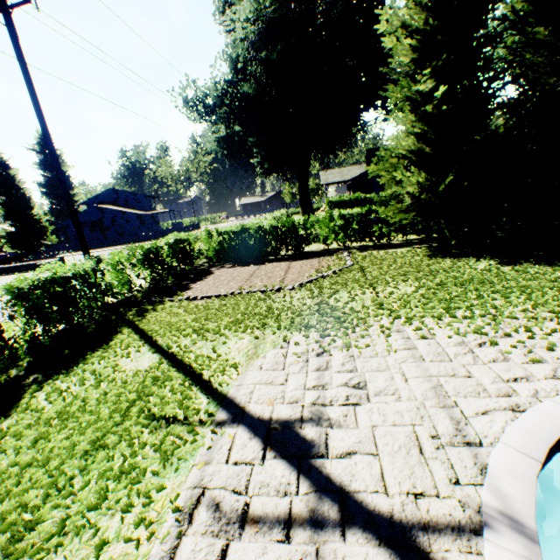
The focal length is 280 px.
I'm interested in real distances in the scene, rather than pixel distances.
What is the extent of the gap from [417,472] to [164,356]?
15.3 feet

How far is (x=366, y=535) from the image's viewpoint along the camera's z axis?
7.13 ft

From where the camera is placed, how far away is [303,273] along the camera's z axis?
1023 centimetres

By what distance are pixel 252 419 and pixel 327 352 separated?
1798mm

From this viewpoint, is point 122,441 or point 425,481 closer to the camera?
point 425,481

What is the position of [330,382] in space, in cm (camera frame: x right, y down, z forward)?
(72, 147, 401)

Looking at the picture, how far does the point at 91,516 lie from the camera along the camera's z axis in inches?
104

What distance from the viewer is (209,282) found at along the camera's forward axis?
11117mm

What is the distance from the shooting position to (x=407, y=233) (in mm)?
12617

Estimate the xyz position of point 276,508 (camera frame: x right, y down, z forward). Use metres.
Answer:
(-0.03, 2.01, 2.46)

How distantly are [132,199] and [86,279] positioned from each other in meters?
54.6

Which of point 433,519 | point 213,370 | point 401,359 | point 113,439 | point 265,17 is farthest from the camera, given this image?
point 265,17

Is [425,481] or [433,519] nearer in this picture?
[433,519]

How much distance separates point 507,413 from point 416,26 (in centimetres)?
1104

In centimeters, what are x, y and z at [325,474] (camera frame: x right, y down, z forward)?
(44, 187, 270)

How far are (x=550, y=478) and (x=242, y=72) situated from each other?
86.1 ft

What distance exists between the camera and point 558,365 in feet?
12.0

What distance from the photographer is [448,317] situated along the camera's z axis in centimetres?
534

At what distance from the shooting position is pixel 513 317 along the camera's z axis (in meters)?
4.91

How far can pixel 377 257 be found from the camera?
10.6 metres

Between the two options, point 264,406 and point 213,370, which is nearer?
point 264,406

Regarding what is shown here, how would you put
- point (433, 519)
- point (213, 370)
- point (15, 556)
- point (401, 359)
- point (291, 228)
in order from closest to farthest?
point (433, 519) < point (15, 556) < point (401, 359) < point (213, 370) < point (291, 228)

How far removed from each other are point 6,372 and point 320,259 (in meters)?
10.1
